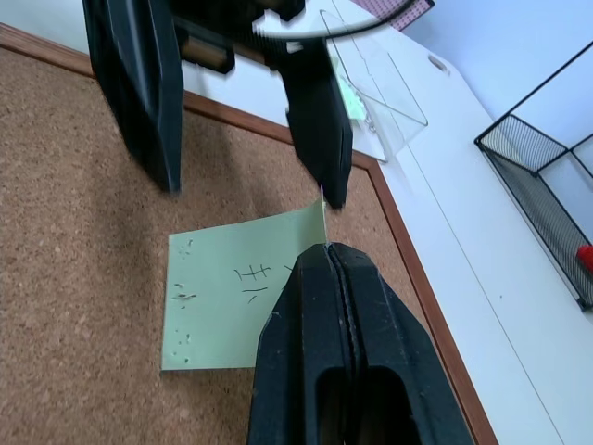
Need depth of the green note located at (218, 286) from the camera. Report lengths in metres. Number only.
0.127
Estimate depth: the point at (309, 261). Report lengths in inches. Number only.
3.1
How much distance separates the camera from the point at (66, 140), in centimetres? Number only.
16.8
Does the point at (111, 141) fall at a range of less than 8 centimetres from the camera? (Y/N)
N
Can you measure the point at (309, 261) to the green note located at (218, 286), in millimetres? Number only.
59
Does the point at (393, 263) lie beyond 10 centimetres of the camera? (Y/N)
Y
